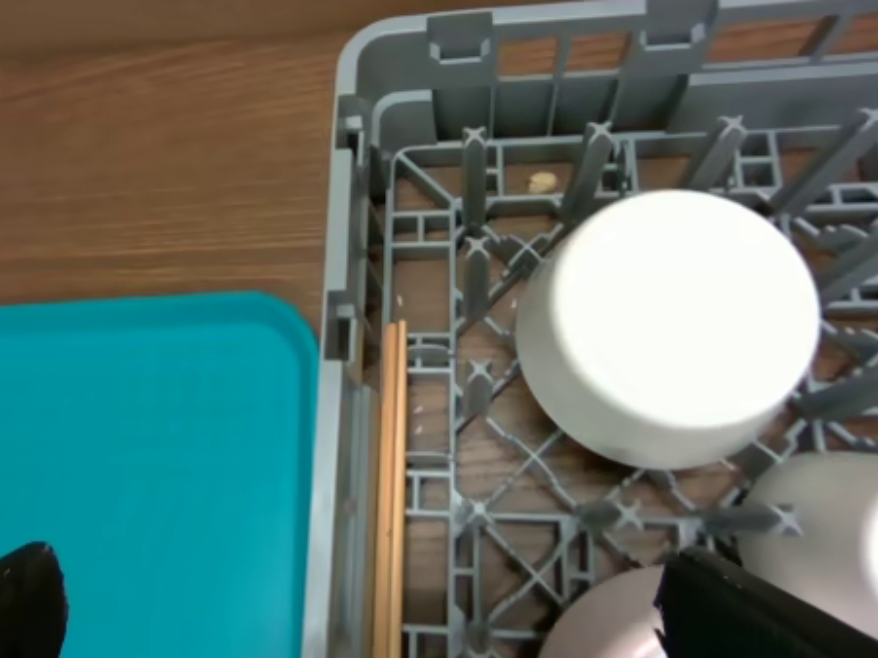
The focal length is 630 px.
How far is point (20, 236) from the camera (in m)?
0.415
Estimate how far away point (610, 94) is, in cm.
31.8
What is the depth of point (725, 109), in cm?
31.6
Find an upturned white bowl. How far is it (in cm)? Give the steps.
Pixel: (670, 322)
Edge pixels: (571, 435), (766, 221)
Span in pixels = √((766 − 571)² + (435 − 221)²) = 290 px
Real span ≈ 11.1 cm
Depth = focal length × real span ÷ span in pixels = 630 × 11.1 ÷ 290 = 24.1 cm
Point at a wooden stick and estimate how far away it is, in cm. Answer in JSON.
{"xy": [388, 509], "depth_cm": 29.2}
